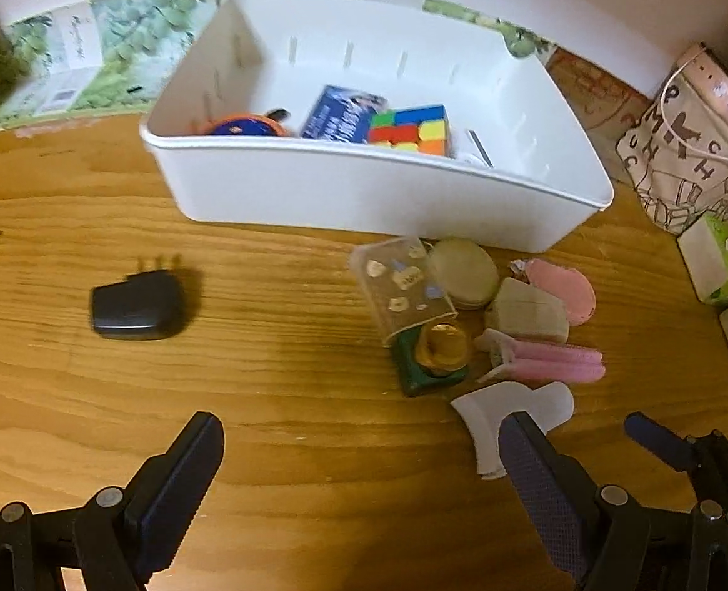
Question: What's the distance from my viewpoint to the spot at (632, 268)? Tell me briefly.
Answer: Depth: 32.2 cm.

Question: What's the distance from my viewpoint to the spot at (167, 74)? Tell me briefly.
Answer: Depth: 32.2 cm.

Question: What's the distance from my viewpoint to the spot at (350, 273)? Tell me briefly.
Answer: Depth: 25.4 cm.

Question: What's the distance from my viewpoint to the spot at (625, 351)? Tell me briefly.
Answer: Depth: 27.4 cm.

